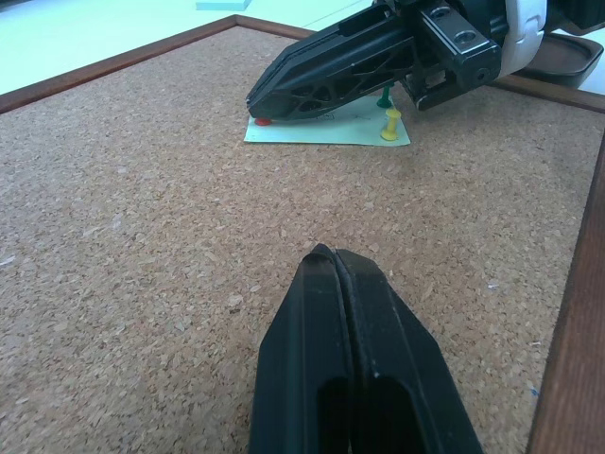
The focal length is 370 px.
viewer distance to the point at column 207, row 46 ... 26 cm
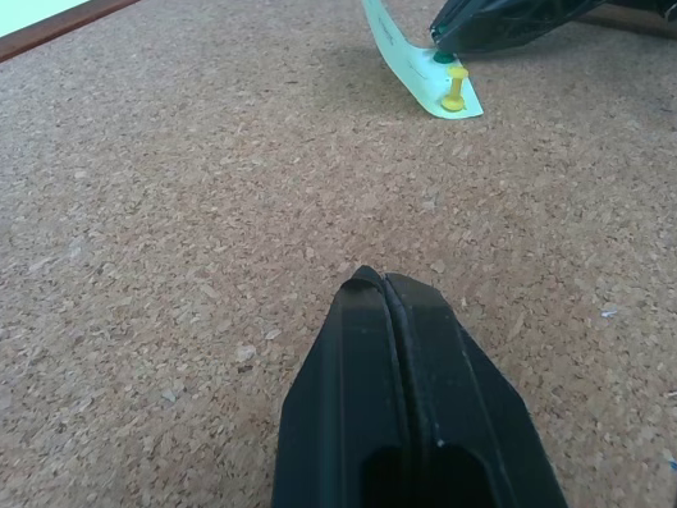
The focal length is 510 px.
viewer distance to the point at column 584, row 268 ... 12 cm
